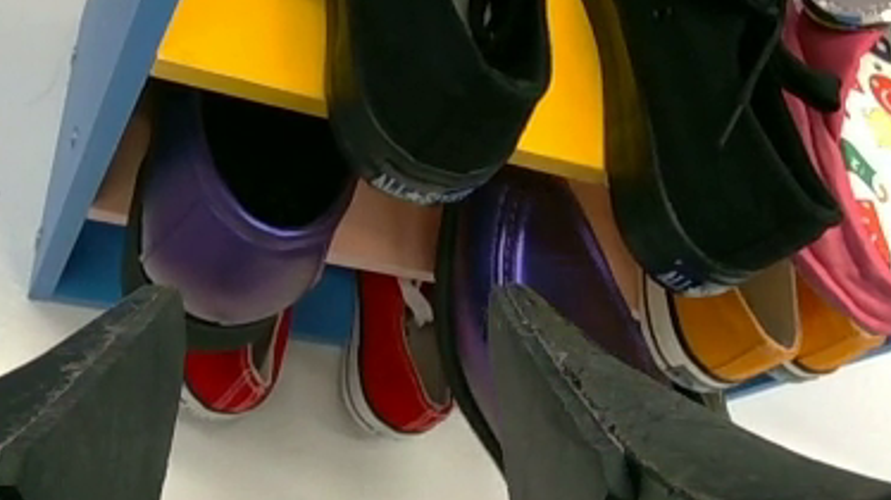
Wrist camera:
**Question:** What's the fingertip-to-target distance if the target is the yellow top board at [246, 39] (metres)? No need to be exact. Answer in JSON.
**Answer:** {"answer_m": 0.20}

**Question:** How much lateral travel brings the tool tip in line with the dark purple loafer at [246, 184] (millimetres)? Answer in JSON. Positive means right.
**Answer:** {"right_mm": -40}

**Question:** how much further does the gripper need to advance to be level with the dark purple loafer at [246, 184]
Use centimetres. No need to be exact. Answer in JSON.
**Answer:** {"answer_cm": 14}

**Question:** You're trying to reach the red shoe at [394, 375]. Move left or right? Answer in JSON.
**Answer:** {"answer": "right"}

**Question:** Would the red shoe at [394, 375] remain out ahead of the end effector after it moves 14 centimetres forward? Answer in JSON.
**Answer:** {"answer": true}

